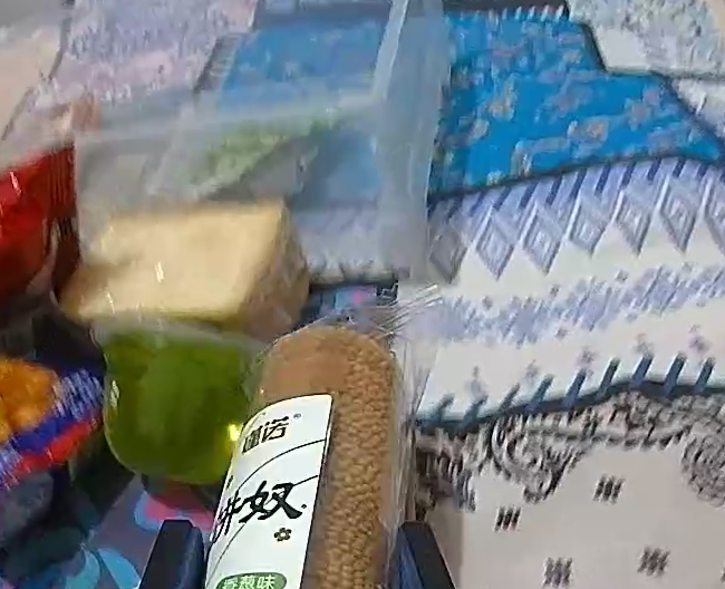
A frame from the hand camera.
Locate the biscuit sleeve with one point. (318, 567)
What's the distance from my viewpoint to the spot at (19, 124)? 44.5 centimeters
